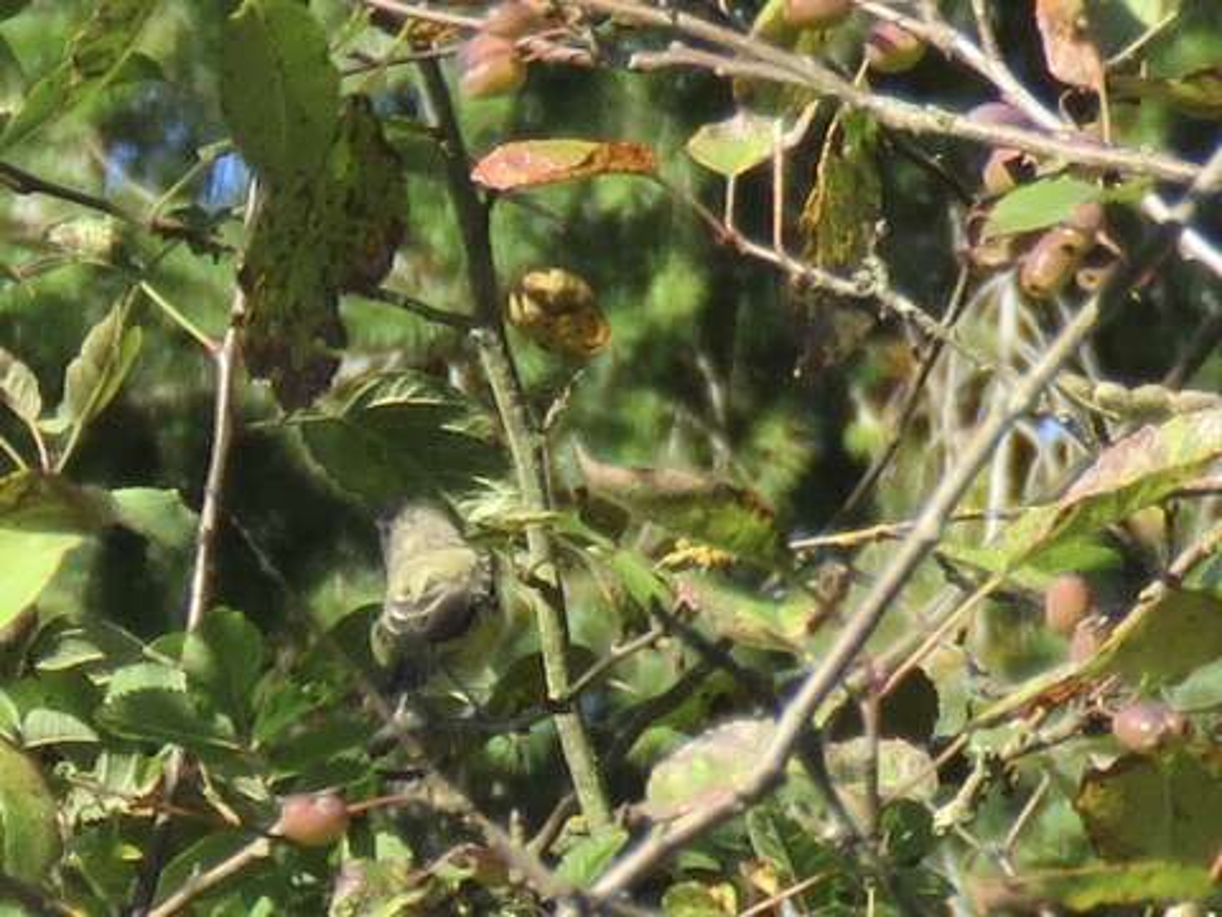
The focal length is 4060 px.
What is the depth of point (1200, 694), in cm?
111.6
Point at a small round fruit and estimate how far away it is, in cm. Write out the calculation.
Position in the image: (1149, 727)
Opposite edges: (1113, 727), (1187, 724)
Size in the image = sqrt((1187 - 1113)^2 + (727 - 724)^2) = 74 px
True size ≈ 1.8 cm
Depth = focal length * true size / size in the image = 4060 * 1.8 / 74 = 98.8 cm
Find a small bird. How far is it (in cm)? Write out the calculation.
Position in the image: (426, 589)
Opposite edges: (411, 681), (439, 505)
Size in the image = sqrt((439 - 411)^2 + (681 - 505)^2) = 178 px
True size ≈ 6.9 cm
Depth = focal length * true size / size in the image = 4060 * 6.9 / 178 = 157.4 cm
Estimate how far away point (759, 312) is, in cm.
198.9
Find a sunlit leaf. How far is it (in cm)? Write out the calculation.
Position in the image: (319, 255)
Opposite edges: (273, 388), (370, 105)
Size in the image = sqrt((370 - 273)^2 + (388 - 105)^2) = 299 px
True size ≈ 8.7 cm
Depth = focal length * true size / size in the image = 4060 * 8.7 / 299 = 118.1 cm
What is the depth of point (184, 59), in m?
1.939
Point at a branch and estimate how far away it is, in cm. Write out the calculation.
Position in the image: (520, 444)
Opposite edges: (436, 62), (596, 826)
Size in the image = sqrt((596 - 436)^2 + (826 - 62)^2) = 781 px
True size ≈ 24.3 cm
Depth = focal length * true size / size in the image = 4060 * 24.3 / 781 = 126.3 cm
